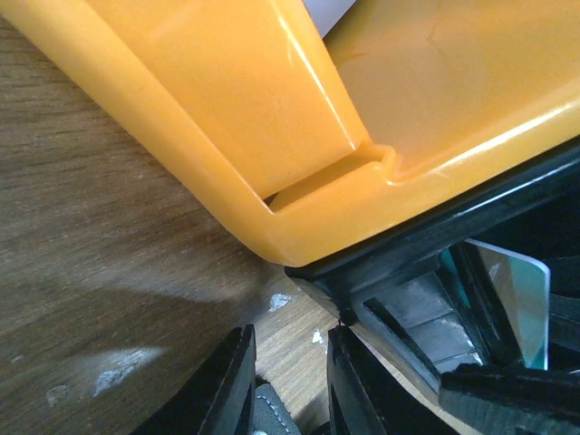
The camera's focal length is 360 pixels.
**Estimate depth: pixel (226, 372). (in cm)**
6.8 centimetres

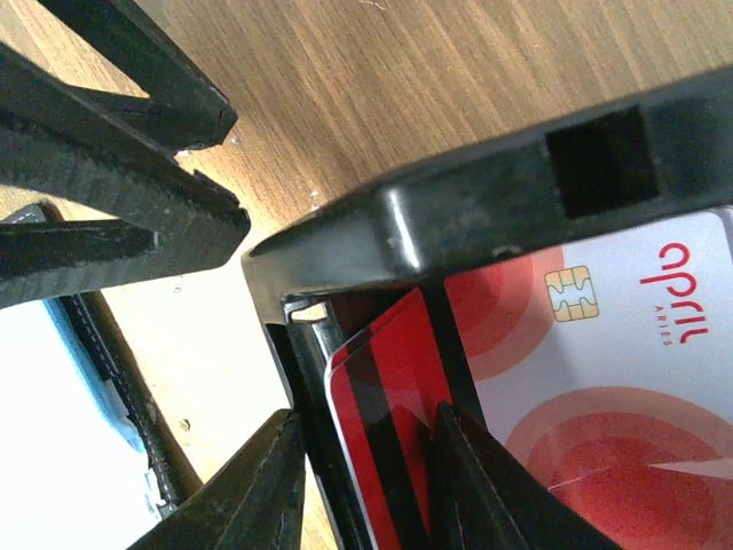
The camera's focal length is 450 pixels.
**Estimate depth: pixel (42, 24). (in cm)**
12.6 centimetres

